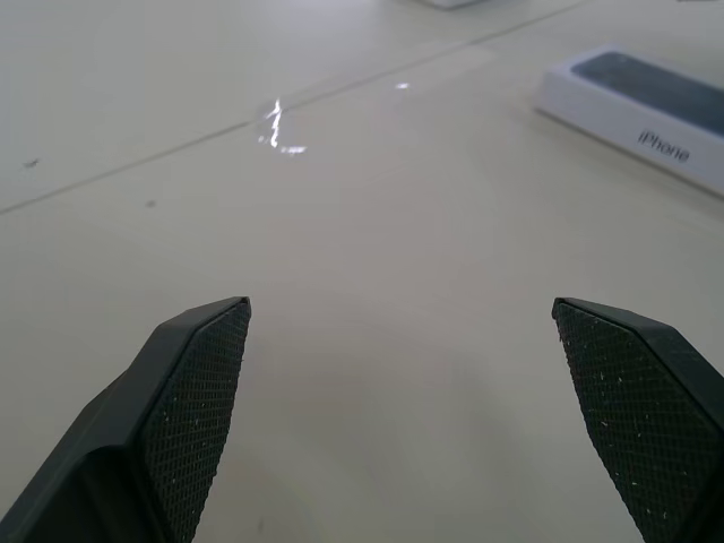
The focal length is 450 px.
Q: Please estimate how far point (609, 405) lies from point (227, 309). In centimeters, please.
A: ~7.5 cm
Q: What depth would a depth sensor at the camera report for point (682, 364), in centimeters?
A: ~6.7 cm
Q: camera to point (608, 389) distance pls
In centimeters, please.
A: ~8.1 cm
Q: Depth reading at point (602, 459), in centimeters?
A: ~8.3 cm
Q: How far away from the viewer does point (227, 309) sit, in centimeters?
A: ~9.1 cm
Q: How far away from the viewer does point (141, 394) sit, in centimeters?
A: ~6.1 cm
